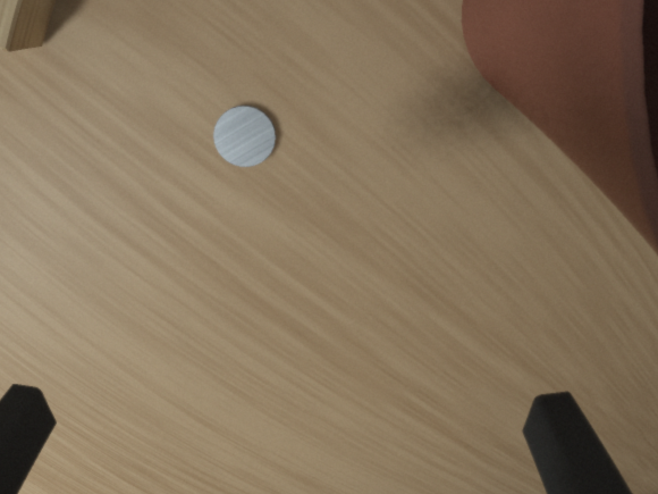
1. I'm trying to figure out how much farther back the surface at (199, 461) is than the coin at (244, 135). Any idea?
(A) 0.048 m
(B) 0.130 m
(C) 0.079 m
C
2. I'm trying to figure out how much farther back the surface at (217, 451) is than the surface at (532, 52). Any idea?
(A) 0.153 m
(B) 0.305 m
A
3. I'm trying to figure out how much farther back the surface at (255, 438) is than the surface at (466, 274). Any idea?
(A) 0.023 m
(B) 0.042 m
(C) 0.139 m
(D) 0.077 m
B
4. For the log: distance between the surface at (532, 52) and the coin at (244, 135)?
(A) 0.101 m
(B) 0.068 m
A
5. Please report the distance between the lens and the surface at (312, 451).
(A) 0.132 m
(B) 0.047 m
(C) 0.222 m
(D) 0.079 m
C
